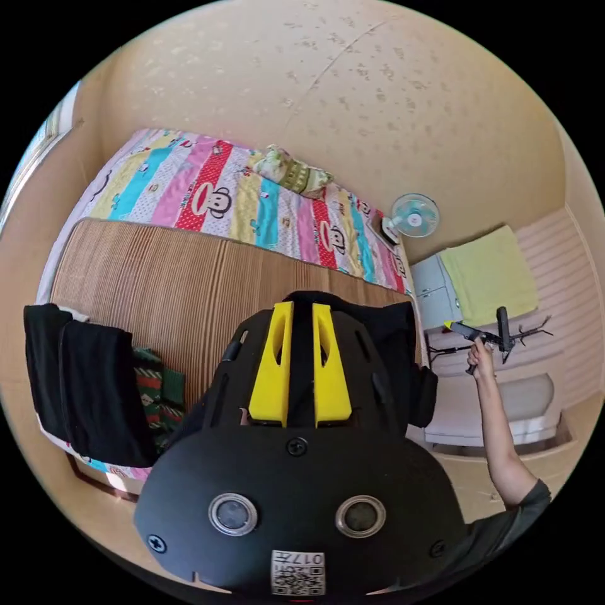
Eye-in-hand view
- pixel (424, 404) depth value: 90.8 cm
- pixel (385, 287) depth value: 118.6 cm
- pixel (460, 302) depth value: 166.6 cm
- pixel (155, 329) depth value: 47.0 cm
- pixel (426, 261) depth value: 211.1 cm
